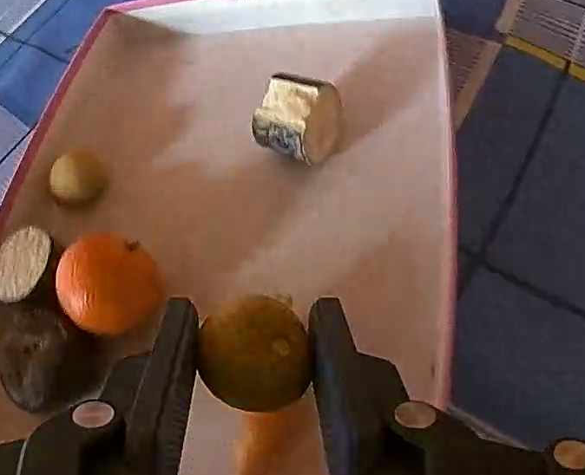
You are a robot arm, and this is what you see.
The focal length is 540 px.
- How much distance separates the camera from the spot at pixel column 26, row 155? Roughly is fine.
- Its depth is about 0.23 m.
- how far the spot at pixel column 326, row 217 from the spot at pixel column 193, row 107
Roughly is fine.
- That's roughly 0.09 m.
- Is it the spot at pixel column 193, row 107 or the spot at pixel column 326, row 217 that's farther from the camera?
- the spot at pixel column 193, row 107
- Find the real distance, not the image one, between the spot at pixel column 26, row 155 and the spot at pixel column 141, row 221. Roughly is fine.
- About 0.07 m.
